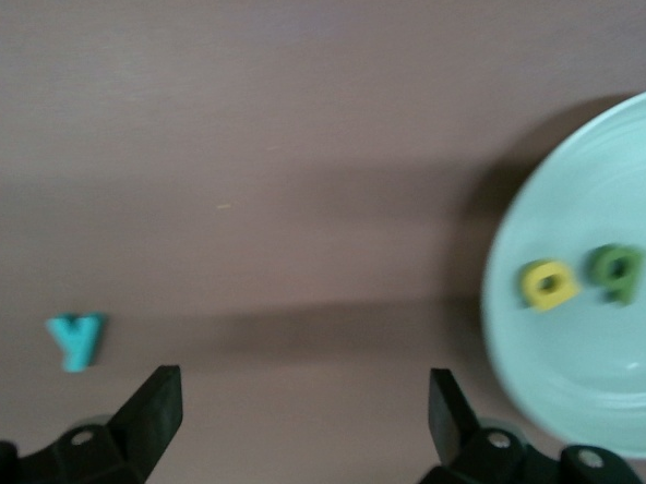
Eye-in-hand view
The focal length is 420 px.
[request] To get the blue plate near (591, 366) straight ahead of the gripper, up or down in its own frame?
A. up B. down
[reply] B. down
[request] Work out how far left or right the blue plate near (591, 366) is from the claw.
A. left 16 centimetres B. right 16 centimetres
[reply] B. right 16 centimetres
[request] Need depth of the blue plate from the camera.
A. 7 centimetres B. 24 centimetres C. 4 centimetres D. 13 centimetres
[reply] B. 24 centimetres
